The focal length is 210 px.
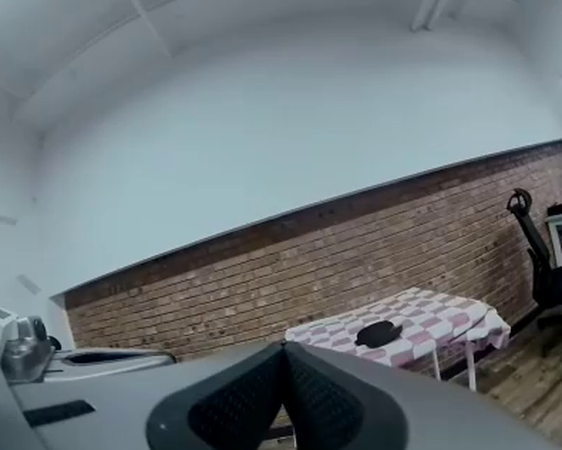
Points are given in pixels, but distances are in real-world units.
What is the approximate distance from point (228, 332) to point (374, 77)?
1.990m

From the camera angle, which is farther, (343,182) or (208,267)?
(208,267)

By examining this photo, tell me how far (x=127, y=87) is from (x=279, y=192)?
167.3 centimetres

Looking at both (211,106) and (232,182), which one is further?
(211,106)

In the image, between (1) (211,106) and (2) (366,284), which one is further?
(1) (211,106)

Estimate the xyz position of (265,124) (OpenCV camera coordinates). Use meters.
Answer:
(-0.100, -0.629, 1.294)

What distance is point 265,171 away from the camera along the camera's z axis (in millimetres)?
1243

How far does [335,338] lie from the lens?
2.835 feet

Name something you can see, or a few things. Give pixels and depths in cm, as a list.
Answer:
- case [374, 335]: 71.0 cm

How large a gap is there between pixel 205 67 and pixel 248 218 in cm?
125.1

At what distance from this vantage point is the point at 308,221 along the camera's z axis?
1.307m

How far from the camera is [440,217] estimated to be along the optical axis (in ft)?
4.038

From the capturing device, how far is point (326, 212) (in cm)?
130.6

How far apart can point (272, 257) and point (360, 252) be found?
0.536 metres

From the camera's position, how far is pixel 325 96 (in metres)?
1.300

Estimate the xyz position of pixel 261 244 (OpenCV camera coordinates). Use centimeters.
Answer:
(-12.2, 11.7, 131.0)

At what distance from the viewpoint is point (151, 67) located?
1487mm

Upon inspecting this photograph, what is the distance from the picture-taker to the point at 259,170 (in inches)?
49.10
